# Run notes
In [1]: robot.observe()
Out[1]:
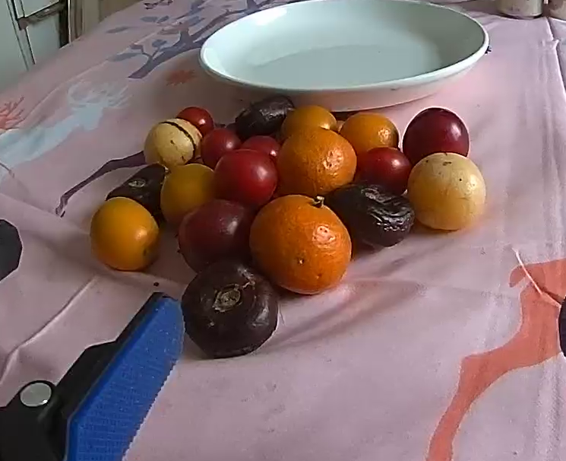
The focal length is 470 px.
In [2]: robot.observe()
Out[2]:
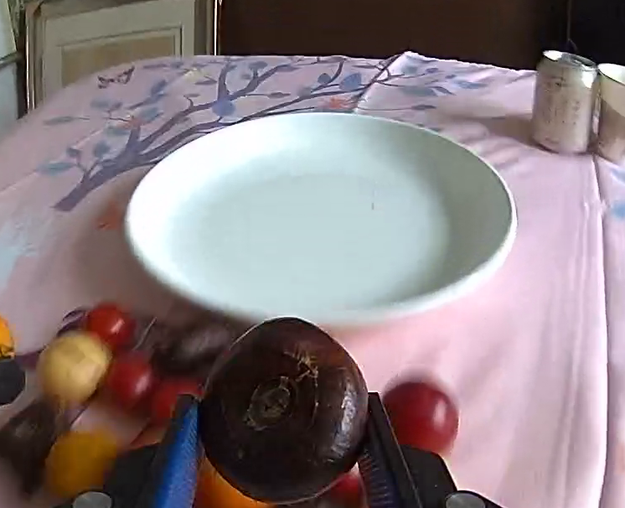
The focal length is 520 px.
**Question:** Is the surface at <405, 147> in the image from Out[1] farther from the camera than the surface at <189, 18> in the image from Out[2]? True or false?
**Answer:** False.

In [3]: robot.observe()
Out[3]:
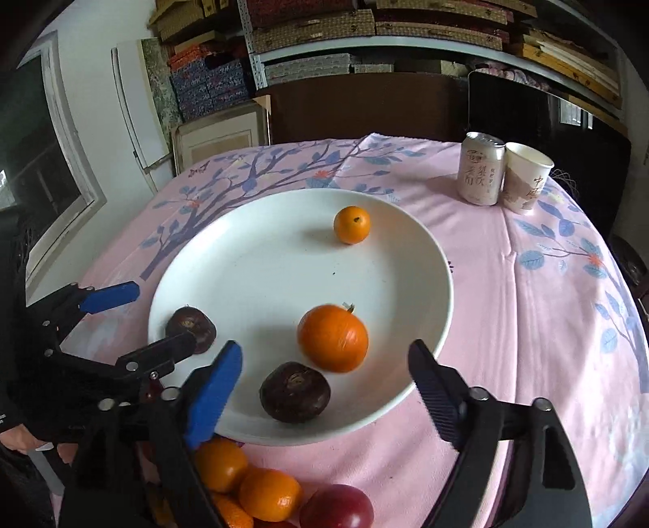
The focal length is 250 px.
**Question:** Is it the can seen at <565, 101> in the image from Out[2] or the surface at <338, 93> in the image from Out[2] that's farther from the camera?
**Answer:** The surface at <338, 93> in the image from Out[2].

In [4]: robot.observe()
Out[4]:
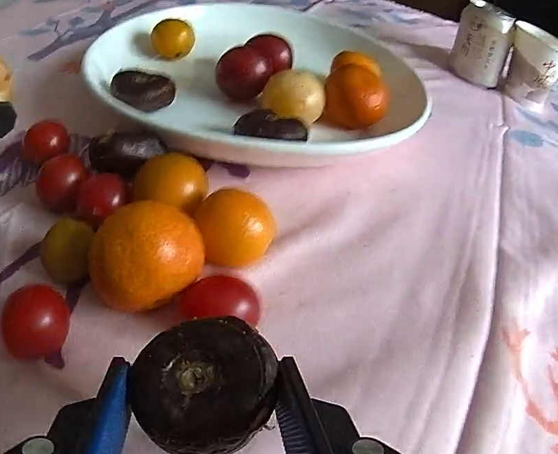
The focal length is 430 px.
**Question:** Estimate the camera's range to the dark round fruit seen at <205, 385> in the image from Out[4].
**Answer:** 103 mm.

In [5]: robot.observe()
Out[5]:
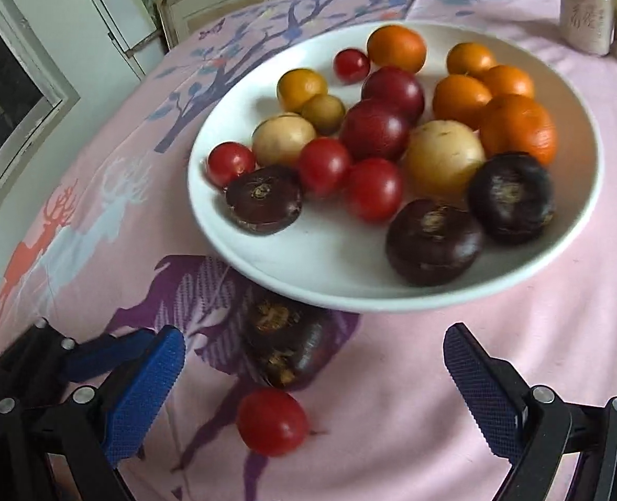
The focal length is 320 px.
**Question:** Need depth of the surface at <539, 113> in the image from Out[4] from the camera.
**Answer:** 403 mm.

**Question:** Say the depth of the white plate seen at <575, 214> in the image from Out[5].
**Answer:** 102 mm.

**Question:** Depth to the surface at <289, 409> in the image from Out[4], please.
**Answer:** 95 mm.

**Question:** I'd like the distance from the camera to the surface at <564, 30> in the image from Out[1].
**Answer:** 424 mm.

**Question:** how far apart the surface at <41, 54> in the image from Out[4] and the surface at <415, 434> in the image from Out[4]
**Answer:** 435 mm.

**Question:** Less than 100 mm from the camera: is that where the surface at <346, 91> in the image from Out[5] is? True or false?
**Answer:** False.

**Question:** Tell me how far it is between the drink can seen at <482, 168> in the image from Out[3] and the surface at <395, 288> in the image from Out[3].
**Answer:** 201 mm.

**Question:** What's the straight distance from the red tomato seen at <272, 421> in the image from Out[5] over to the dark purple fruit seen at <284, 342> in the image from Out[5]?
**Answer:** 34 mm.

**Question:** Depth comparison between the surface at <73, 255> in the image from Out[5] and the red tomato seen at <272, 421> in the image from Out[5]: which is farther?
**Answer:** The surface at <73, 255> in the image from Out[5].

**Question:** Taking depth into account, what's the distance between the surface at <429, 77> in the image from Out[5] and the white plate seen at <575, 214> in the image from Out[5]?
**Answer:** 163 mm.

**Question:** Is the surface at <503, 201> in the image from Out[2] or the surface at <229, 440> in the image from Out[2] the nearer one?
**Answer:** The surface at <229, 440> in the image from Out[2].

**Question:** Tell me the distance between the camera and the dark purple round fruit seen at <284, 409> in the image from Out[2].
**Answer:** 114 mm.

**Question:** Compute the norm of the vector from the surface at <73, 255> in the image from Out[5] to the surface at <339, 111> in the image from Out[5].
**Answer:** 273 mm.

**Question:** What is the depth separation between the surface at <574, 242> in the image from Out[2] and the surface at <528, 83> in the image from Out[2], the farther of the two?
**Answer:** 260 mm.

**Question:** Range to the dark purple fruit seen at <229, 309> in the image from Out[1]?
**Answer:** 189 mm.

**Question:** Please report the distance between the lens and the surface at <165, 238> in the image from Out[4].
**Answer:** 156 mm.

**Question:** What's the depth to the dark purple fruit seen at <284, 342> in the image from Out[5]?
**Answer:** 131 mm.

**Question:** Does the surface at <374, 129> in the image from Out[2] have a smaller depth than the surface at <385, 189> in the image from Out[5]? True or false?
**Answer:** False.

